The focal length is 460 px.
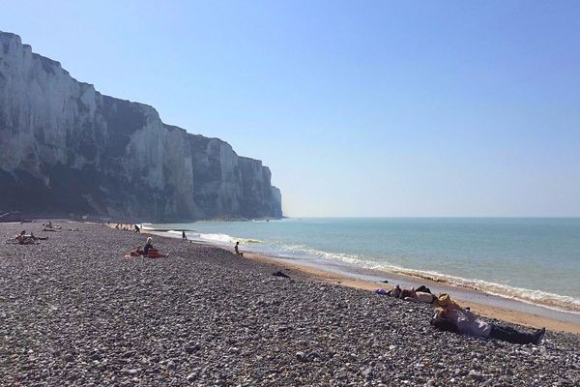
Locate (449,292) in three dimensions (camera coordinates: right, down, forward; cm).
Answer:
(820, 511, 2352)

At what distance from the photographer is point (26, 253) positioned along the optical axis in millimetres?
20703

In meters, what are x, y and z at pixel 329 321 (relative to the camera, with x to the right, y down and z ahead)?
(0.86, 2.80, 9.98)

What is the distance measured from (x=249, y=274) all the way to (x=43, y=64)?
3122 inches

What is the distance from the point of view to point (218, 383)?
639 centimetres

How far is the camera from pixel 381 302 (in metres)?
12.4

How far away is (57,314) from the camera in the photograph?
9656 millimetres

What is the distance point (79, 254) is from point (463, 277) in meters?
22.9

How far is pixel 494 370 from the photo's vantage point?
744cm

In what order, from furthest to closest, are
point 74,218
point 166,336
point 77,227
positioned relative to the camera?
point 74,218 → point 77,227 → point 166,336

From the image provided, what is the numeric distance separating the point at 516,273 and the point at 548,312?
13199mm

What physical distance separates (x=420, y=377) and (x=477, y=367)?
128 centimetres

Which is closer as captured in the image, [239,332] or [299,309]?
[239,332]

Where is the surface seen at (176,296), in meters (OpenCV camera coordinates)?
(-3.01, 2.73, 12.09)

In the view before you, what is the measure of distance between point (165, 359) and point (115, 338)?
1.52 m

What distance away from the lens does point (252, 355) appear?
766 centimetres

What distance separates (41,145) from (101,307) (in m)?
78.6

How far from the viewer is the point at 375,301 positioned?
12.5 meters

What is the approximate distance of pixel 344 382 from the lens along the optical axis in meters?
6.61

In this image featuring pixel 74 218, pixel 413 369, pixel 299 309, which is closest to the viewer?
pixel 413 369

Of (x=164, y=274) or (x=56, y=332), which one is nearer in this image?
(x=56, y=332)

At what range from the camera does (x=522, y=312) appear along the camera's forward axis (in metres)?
19.2

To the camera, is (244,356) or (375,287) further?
(375,287)
